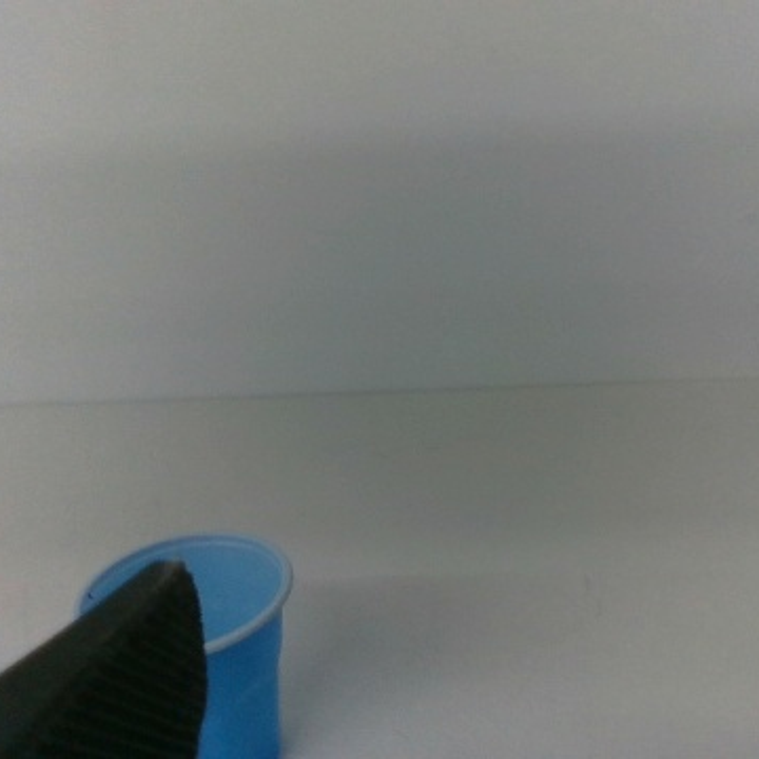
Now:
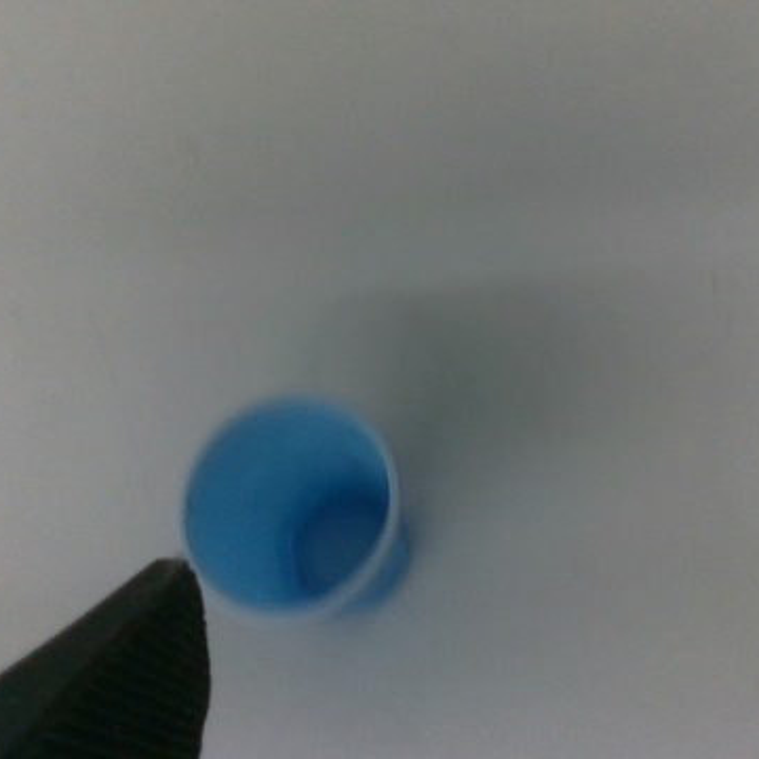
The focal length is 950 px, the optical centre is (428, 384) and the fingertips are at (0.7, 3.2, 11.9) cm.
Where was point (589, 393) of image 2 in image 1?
[474, 647]
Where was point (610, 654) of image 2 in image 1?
out of view
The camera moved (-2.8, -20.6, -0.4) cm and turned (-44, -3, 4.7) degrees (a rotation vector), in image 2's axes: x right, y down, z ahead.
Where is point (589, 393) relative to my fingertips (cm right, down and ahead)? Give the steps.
Match in image 1: (474, 647)
Lens distortion: small
Without the rotation = (474, 647) rotated by (44, 3, -4.7) degrees = (524, -140)
Disparity in y = -140 - 393 = -533 px
Pixels from centre = -140 - 384 = -524 px
Depth = (focal length * move down - pixels from centre * move ahead) / disparity = (950 * (-20.6) - (-524) * (-0.4)) / (-533) = (-19570 - 209.6) / (-533) = -19779.6 / (-533) = 37.1 cm
Right of the camera = (x - centre x) * depth / focal length = (589 - 428) * 37.1 / 950 = 6.3 cm
Down from the camera = (y - centre y) * depth / focal length = (393 - 384) * 37.1 / 950 = 0.4 cm
Offset = (right, down, depth) - fingertips = (6.3, 0.4, 37.1) - (0.7, 3.2, 11.9) = (5.6, -2.8, 25.2) cm
Between the fingers? no
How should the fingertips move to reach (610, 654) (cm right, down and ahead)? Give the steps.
Match in image 1: out of view, so can't triangulate
Depth ≈ 33.9 cm
Right of the camera = (x - centre x) * depth / focal length = (610 - 428) * 33.9 / 950 = 6.5 cm
Down from the camera = (y - centre y) * depth / focal length = (654 - 384) * 33.9 / 950 = 9.6 cm
Offset = (right, down, depth) - fingertips = (6.5, 9.6, 33.9) - (0.7, 3.2, 11.9) = (5.8, 6.4, 22.0) cm
Between the fingers? no
